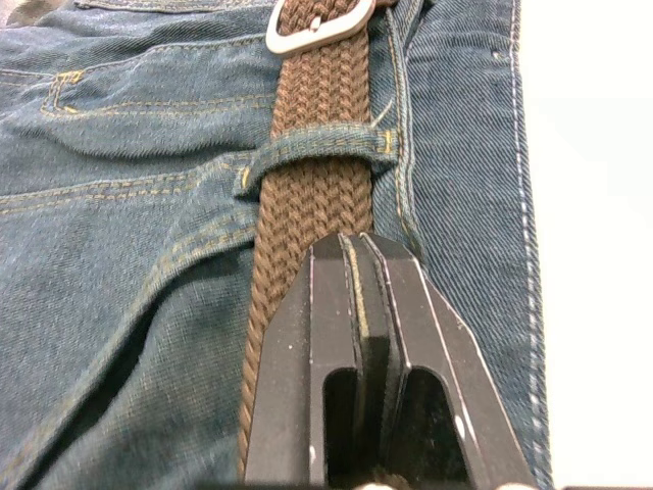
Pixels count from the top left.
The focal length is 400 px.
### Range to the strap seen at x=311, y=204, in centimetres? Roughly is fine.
10 centimetres

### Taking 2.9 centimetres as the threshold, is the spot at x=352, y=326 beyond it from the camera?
yep

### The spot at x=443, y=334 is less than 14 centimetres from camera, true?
yep

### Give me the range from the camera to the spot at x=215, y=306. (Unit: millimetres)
102 millimetres

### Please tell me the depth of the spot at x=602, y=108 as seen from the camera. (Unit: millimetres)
127 millimetres

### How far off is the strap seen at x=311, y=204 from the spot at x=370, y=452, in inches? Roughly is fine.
2 inches

